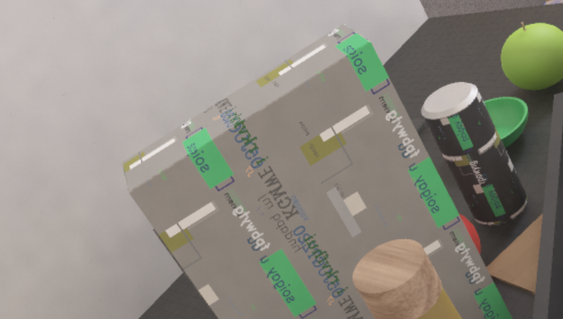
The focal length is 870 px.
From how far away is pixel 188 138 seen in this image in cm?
60.2

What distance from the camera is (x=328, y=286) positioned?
64.3cm

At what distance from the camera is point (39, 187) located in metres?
0.938

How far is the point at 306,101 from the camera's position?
1.926 feet

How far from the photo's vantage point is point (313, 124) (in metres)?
0.594

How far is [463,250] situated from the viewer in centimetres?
66.1

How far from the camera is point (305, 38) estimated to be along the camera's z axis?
3.839 ft

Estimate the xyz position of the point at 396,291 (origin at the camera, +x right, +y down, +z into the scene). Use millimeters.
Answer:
(43, 49, 326)

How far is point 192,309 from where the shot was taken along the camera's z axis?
969 millimetres

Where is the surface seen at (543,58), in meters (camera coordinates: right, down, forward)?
(0.277, -0.107, 0.942)

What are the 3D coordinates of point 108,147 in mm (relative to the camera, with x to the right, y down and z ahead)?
(-197, -14, 990)

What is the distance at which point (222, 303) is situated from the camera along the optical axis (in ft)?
2.052
